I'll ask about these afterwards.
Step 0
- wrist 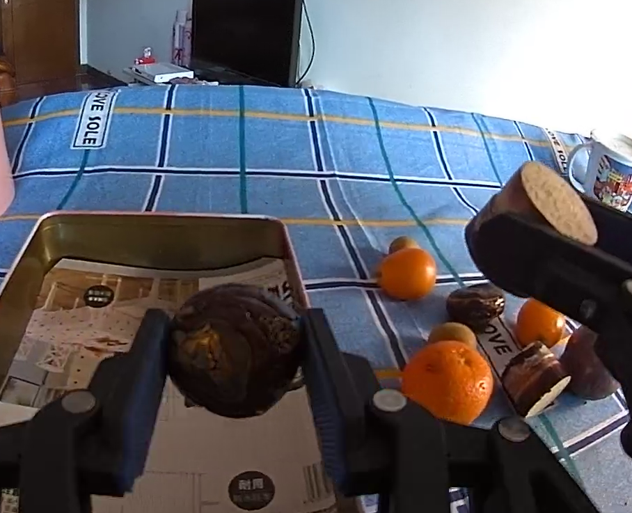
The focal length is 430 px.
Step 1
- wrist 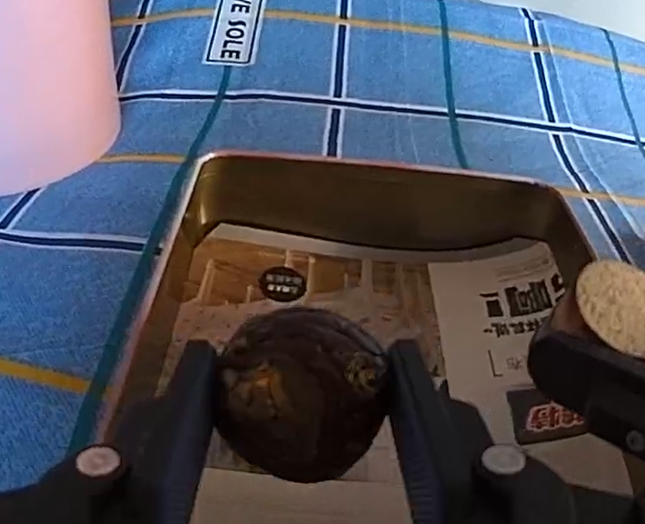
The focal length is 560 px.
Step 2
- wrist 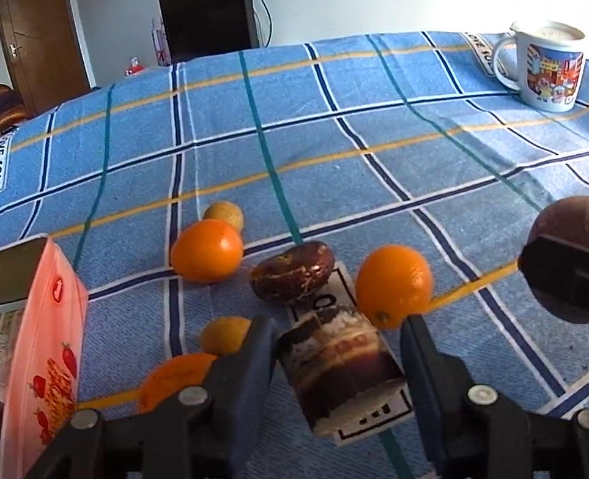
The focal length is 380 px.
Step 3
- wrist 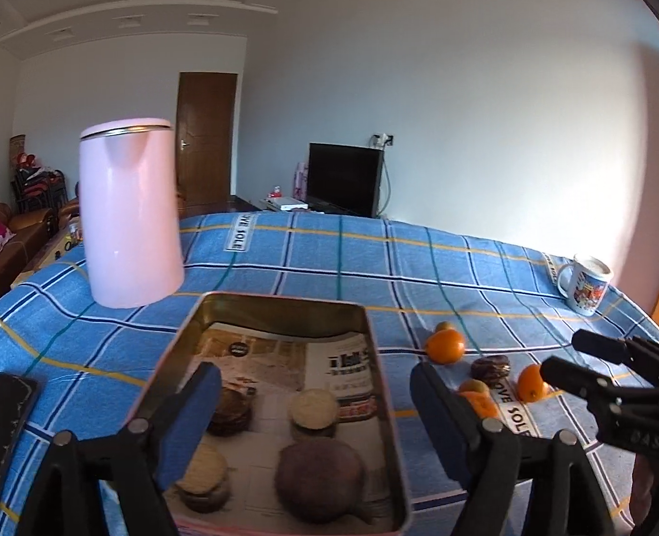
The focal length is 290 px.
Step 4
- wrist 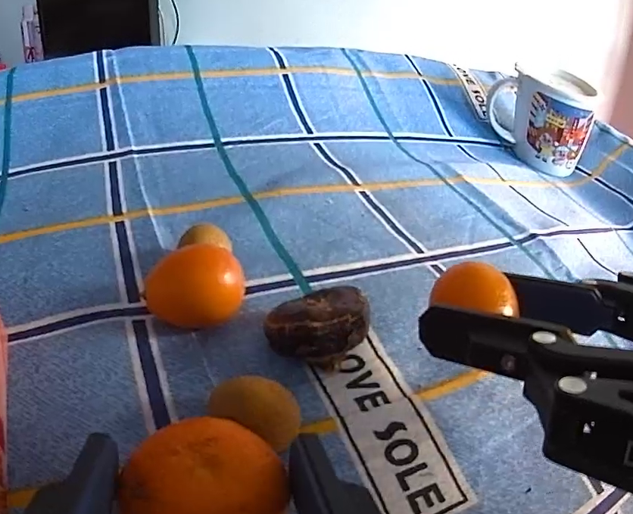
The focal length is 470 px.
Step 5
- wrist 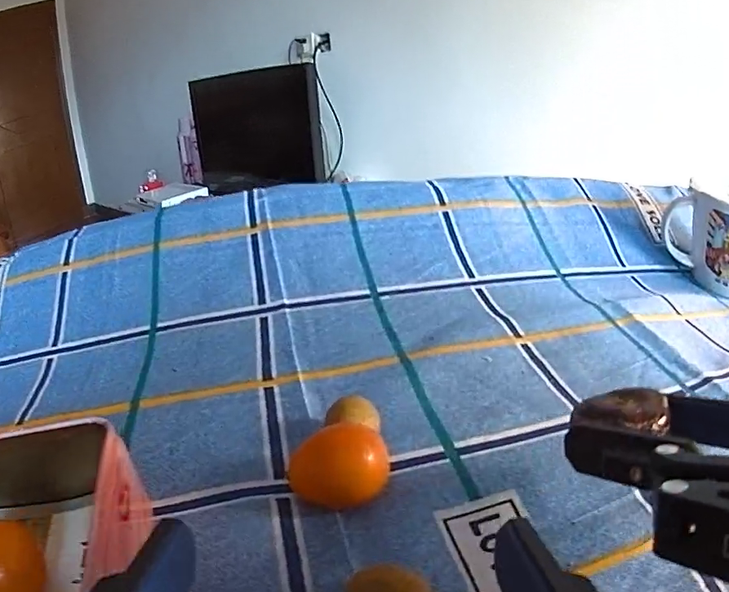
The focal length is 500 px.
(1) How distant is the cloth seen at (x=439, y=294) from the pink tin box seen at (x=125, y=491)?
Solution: It comes to 25.4 centimetres.
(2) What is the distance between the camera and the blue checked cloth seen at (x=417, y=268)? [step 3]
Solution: 43.9 centimetres.
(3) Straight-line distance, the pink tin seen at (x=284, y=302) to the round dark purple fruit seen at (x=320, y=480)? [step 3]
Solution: Estimated: 16.6 centimetres.
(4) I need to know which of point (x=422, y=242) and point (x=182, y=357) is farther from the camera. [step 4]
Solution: I think point (x=422, y=242).
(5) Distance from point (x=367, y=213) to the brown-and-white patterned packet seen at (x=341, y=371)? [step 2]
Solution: The distance is about 15.0 centimetres.
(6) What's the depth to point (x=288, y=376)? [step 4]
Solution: The camera is 17.1 centimetres from point (x=288, y=376).
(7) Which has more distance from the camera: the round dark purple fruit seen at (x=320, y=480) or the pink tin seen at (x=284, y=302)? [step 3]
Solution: The pink tin, by depth.
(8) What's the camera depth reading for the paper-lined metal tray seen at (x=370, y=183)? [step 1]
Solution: 22.1 centimetres.
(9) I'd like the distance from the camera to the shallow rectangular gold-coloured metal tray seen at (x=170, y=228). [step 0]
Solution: 24.3 centimetres or so.
